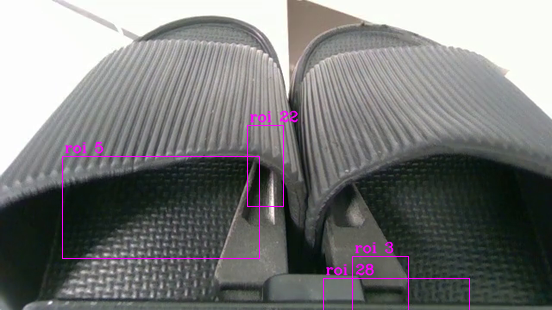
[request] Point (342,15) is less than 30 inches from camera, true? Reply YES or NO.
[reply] YES
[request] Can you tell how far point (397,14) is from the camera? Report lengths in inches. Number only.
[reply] 15.0
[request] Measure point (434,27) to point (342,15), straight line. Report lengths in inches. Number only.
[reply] 4.8
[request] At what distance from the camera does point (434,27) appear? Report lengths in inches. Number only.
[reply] 14.4
